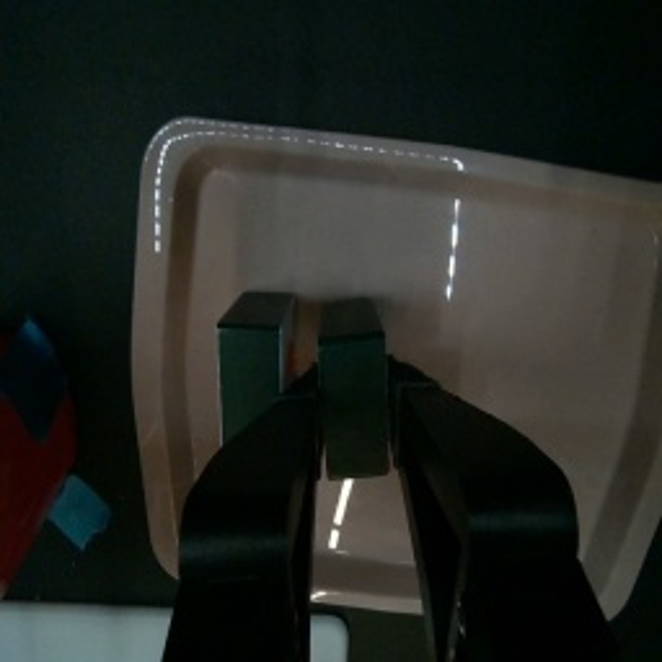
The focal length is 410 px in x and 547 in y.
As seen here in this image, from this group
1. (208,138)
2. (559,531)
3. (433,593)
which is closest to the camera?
(559,531)

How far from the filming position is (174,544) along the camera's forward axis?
0.592 feet

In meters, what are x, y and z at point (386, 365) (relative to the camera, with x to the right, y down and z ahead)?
(0.017, 0.008, 0.129)

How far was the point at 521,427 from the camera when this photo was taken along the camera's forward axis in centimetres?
17.4

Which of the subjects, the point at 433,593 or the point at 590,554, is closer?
the point at 433,593

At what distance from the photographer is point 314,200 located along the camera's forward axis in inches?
6.02

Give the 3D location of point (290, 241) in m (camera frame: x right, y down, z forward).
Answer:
(-0.017, -0.026, 0.157)

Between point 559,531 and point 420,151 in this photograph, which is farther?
point 420,151

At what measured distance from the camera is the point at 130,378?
0.570 ft

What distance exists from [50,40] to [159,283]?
0.074 meters

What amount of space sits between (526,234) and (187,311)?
0.444 ft

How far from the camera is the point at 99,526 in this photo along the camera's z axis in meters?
0.191

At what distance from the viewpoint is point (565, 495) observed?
7.2cm

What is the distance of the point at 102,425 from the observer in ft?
0.590

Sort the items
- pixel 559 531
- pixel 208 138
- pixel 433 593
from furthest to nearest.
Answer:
pixel 208 138
pixel 433 593
pixel 559 531

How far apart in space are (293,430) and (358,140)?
8.6cm

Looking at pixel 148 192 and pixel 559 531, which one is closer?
pixel 559 531

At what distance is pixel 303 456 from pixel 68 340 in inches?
5.19

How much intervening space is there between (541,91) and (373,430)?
0.354ft

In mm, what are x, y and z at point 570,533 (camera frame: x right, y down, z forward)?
(42, 27, 71)

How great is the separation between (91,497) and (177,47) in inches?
6.00

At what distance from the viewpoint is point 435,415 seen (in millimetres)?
99

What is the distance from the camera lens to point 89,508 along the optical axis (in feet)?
0.619
